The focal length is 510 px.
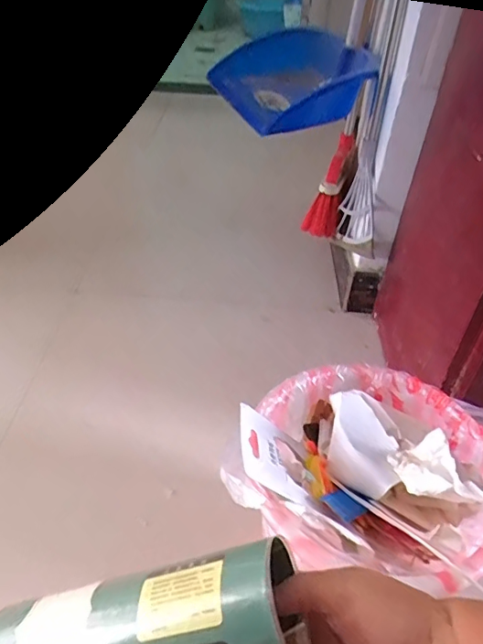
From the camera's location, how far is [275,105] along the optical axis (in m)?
0.92

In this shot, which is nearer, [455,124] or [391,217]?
[455,124]

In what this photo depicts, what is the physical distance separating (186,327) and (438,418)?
1.787 ft

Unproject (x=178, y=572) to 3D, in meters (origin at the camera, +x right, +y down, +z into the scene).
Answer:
(-0.038, 0.150, 0.305)

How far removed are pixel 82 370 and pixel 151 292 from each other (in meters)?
0.24

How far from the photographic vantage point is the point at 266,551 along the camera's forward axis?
0.29 m

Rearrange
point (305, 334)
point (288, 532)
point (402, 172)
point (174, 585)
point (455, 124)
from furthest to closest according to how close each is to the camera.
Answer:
point (305, 334)
point (402, 172)
point (455, 124)
point (288, 532)
point (174, 585)

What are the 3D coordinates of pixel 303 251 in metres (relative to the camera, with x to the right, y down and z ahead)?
(0.133, -0.152, 1.093)

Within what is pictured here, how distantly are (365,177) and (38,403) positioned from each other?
2.253ft

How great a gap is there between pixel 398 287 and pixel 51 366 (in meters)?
0.62

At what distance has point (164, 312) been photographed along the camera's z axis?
0.99 m

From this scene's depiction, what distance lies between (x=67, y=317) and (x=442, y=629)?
0.84 meters

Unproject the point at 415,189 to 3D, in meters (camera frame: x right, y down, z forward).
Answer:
(0.294, -0.223, 0.859)

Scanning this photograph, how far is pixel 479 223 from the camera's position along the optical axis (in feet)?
1.85

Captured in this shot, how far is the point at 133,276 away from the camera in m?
1.08

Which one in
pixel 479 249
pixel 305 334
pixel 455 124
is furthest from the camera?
pixel 305 334

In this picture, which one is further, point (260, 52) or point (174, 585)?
point (260, 52)

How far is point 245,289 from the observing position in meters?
1.04

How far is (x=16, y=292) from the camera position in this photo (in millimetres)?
1041

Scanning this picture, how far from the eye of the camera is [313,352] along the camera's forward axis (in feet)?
3.29

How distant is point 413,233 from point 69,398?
622mm

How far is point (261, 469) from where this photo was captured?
43.9 centimetres
